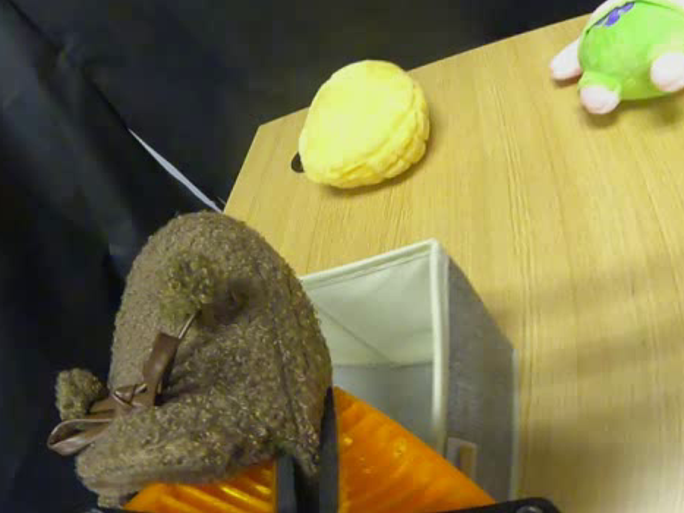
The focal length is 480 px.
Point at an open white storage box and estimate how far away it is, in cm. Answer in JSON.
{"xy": [448, 336], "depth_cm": 19.5}
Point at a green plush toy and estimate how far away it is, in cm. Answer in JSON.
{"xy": [640, 50], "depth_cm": 33.0}
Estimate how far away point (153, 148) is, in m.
1.089
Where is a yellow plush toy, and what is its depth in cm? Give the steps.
Pixel: (363, 123)
Endpoints: (306, 111), (428, 142)
Size in the image = √((428 − 306)² + (142 − 111)²) = 126 px
True size ≈ 14.3 cm
Depth = focal length × true size ÷ size in the image = 480 × 14.3 ÷ 126 = 54.5 cm
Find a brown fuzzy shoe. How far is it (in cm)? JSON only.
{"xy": [208, 349], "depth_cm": 12.4}
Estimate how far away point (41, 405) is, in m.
0.684
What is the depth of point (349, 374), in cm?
37.0
